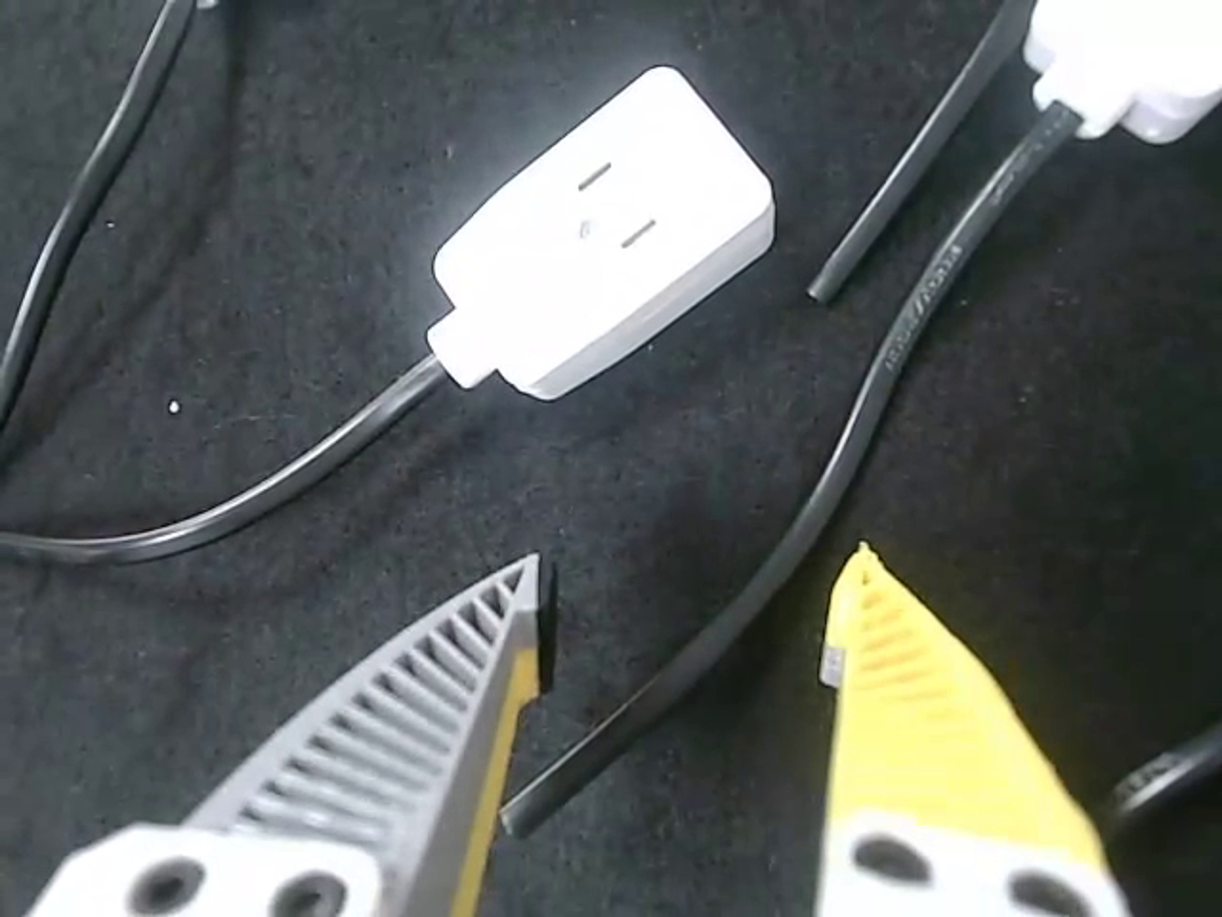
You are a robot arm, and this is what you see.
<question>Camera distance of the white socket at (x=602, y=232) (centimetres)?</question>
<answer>~13.2 centimetres</answer>
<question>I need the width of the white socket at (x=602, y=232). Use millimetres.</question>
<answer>~32 millimetres</answer>
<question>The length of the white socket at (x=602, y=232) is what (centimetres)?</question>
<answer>~5.7 centimetres</answer>
